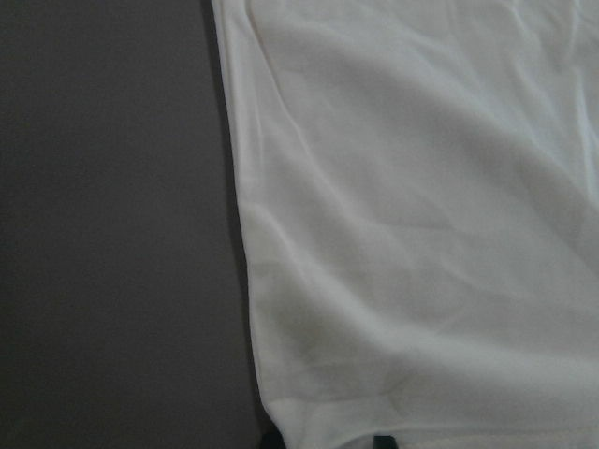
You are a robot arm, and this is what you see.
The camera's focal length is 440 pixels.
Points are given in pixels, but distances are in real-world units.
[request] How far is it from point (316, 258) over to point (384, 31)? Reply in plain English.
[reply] The 3D distance between point (316, 258) and point (384, 31) comes to 9.6 cm.
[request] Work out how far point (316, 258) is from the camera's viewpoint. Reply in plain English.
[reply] Point (316, 258) appears at a camera distance of 15.9 cm.
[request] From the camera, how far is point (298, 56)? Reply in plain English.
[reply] The depth at point (298, 56) is 16.9 cm.
